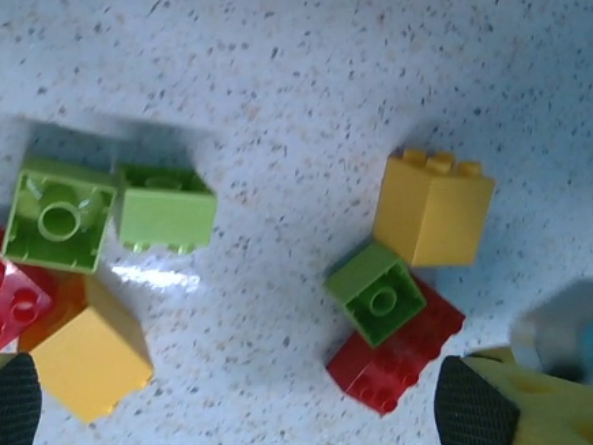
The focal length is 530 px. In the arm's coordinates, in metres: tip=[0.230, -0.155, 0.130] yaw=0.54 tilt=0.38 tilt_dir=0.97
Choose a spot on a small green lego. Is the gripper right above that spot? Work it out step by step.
Small green lego: pixel (167, 208)
Where the gripper would land: (146, 212)
Offset right in the picture: about 0.007 m
Offset up in the picture: about 0.000 m
Picture right, in the arm's axes = (cos(yaw), sin(yaw)) = (cos(0.54), sin(0.54)) = (0.858, 0.514)
Picture up, in the arm's axes = (-sin(yaw), cos(yaw)) = (-0.514, 0.858)
Move = offset right * picture right + offset up * picture up = 0.007 * (0.858, 0.514) + 0.000 * (-0.514, 0.858) = (0.006, 0.004) m
New position = tip + move = (0.230, -0.155) + (0.006, 0.004) = (0.236, -0.151) m
Length of the move = sqrt(0.006^2 + 0.004^2) = 0.007 m
Lined up (within 0.02 m)? 0.007 < 0.02, so yes
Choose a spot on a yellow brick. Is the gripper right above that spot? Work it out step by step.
Yellow brick: pixel (434, 202)
Where the gripper would land: (146, 212)
Offset right in the picture: about 0.112 m
Offset up in the picture: about -0.009 m
Picture right, in the arm's axes = (cos(yaw), sin(yaw)) = (cos(0.54), sin(0.54)) = (0.858, 0.514)
Picture up, in the arm's axes = (-sin(yaw), cos(yaw)) = (-0.514, 0.858)
Move = offset right * picture right + offset up * picture up = 0.112 * (0.858, 0.514) + (-0.009) * (-0.514, 0.858) = (0.101, 0.050) m
New position = tip + move = (0.230, -0.155) + (0.101, 0.050) = (0.331, -0.105) m
Length of the move = sqrt(0.101^2 + 0.050^2) = 0.113 m
Lined up (within 0.02 m)? 0.113 >= 0.02, so no
